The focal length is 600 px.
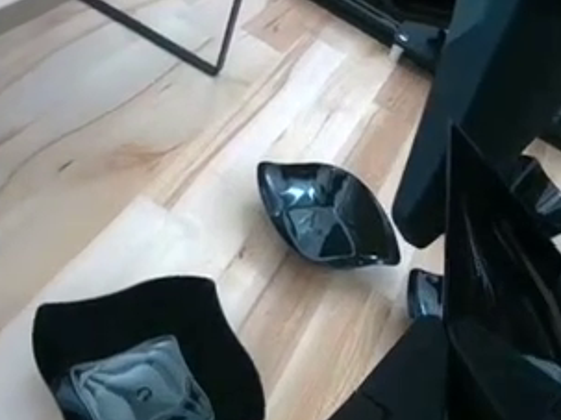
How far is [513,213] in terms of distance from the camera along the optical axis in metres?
0.11

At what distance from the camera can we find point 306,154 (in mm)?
468

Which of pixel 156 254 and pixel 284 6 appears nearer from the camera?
pixel 156 254

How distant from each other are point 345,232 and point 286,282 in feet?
0.16

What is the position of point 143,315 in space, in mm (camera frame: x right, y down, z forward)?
(-67, 54, 317)

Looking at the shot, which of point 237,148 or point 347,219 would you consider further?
point 237,148

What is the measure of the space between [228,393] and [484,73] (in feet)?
0.78

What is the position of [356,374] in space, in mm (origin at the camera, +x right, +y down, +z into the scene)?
(46, 99, 353)

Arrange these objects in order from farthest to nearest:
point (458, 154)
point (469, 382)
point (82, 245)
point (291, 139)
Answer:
point (291, 139) > point (82, 245) > point (458, 154) > point (469, 382)

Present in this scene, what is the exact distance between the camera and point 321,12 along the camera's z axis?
24.14 inches

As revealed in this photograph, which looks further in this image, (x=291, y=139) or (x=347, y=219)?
(x=291, y=139)

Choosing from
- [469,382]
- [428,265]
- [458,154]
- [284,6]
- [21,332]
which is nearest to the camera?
[469,382]

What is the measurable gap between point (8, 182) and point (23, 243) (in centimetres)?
4.4

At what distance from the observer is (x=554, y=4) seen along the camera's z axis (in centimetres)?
11.9

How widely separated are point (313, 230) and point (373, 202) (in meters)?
0.05

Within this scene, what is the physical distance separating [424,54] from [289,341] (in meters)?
0.36

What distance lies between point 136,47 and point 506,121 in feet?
1.37

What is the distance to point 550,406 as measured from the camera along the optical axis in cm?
6.4

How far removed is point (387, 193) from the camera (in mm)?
467

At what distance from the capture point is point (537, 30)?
4.55 inches

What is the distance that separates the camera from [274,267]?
38.9 centimetres

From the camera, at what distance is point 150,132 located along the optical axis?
43.5cm

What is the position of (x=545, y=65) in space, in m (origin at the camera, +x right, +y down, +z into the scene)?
(0.056, -0.031, 0.122)
